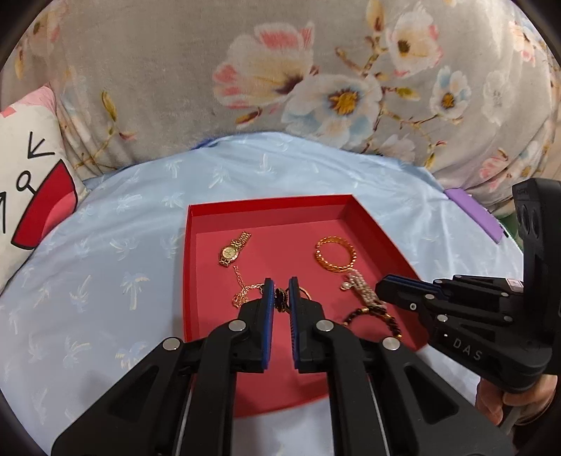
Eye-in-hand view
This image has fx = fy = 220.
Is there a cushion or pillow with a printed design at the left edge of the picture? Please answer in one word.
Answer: Yes
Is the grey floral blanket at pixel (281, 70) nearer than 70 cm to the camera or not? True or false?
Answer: True.
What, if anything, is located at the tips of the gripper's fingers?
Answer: A small dark item is located at the tips of the gripper's fingers.
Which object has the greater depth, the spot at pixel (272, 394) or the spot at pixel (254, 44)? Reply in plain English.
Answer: Of the spot at pixel (272, 394) and the spot at pixel (254, 44), the more remote from the camera is the spot at pixel (254, 44).
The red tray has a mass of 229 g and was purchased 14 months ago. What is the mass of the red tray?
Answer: The mass of the red tray is 229 g.
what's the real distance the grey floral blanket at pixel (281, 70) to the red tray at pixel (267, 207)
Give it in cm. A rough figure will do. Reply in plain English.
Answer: The 3D distance between the grey floral blanket at pixel (281, 70) and the red tray at pixel (267, 207) comes to 26 cm.
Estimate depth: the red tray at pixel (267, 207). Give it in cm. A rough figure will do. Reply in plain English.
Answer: Looking through the camera, the red tray at pixel (267, 207) is about 29 cm away.
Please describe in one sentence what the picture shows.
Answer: A black gripper reaches into a red tray containing several pieces of jewellery, which rests on a light blue patterned sheet in front of a floral upholstered backing.
